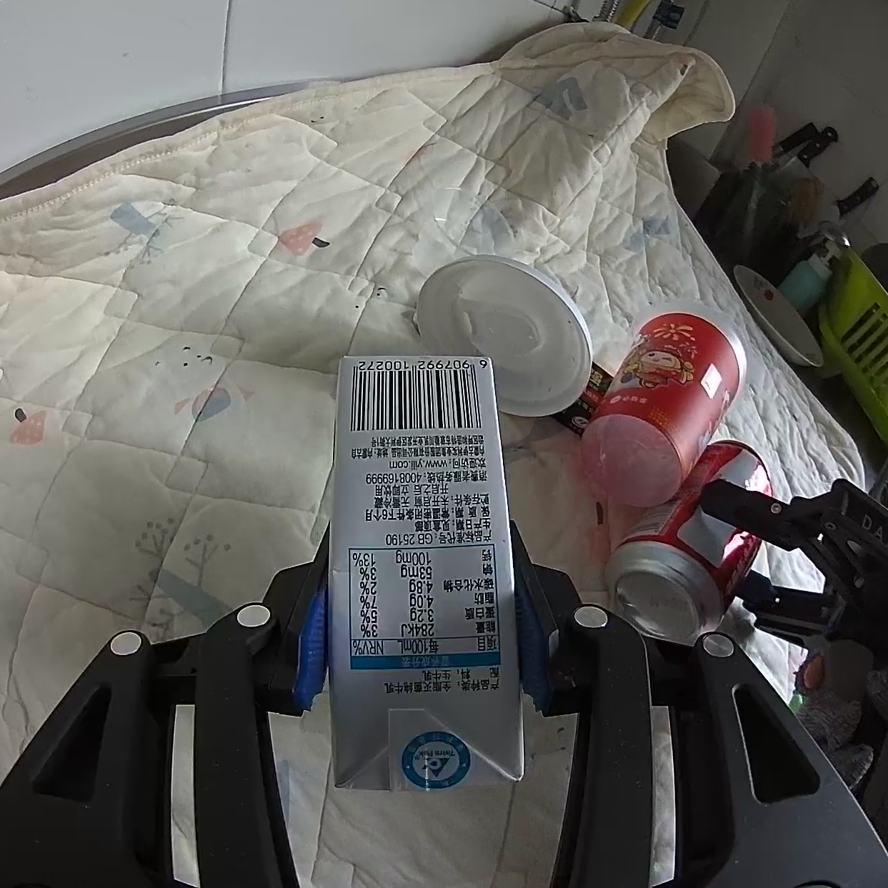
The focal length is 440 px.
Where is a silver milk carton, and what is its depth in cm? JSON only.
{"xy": [423, 553], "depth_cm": 9.3}
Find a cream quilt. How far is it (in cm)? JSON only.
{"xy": [134, 317], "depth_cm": 21.4}
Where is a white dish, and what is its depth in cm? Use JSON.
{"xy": [777, 313], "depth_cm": 48.4}
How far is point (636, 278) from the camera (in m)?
0.380
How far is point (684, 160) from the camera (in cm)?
50.7
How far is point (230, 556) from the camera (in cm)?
17.0
